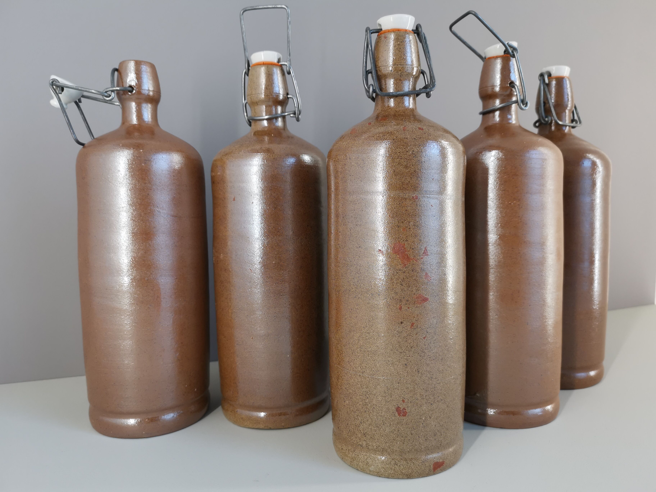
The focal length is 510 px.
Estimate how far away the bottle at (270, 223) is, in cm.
40.5
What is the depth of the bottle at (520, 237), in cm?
40.1
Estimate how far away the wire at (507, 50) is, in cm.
38.9
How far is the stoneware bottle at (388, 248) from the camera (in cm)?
33.4
